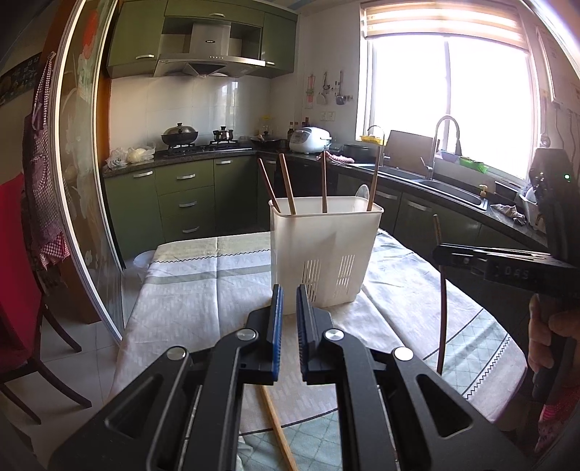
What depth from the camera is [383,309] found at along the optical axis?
1.060ft

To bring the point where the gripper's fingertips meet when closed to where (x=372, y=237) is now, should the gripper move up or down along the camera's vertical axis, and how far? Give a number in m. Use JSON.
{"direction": "up", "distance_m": 0.035}

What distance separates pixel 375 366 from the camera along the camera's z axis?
0.064 metres

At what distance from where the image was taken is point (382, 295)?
13.92 inches

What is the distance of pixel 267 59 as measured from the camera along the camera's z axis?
158.6cm

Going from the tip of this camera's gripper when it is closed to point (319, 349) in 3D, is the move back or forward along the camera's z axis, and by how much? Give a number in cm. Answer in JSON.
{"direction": "back", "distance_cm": 5.7}

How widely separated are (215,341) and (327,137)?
1.697 m

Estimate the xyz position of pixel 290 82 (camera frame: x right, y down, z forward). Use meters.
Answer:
(0.028, -1.603, 1.907)

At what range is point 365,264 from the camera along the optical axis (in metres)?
0.308

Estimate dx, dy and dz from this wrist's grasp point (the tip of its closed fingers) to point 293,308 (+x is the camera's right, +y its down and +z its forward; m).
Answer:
(0.008, 0.068, 0.180)

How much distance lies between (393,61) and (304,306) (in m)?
2.003

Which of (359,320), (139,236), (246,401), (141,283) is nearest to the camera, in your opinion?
(246,401)

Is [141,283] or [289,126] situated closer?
[141,283]

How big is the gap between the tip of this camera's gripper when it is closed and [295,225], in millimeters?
122

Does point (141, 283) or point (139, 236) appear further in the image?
point (139, 236)

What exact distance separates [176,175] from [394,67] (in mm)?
1911

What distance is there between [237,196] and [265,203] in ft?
0.801

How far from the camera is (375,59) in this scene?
1.321 meters

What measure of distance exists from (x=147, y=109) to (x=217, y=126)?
29.51 inches

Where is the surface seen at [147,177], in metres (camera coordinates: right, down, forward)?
(-1.005, -0.427, 1.328)

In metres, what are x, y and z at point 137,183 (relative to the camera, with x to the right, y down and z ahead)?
(-1.071, -0.381, 1.293)

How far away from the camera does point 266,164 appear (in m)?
1.731

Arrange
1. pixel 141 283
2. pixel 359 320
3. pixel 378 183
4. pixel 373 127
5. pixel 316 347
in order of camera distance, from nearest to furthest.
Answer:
pixel 316 347 → pixel 359 320 → pixel 378 183 → pixel 141 283 → pixel 373 127

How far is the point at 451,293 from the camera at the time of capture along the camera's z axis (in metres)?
0.351

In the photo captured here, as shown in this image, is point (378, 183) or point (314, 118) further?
point (314, 118)

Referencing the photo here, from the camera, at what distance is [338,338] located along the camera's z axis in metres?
0.074

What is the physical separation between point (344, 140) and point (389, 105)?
0.508m
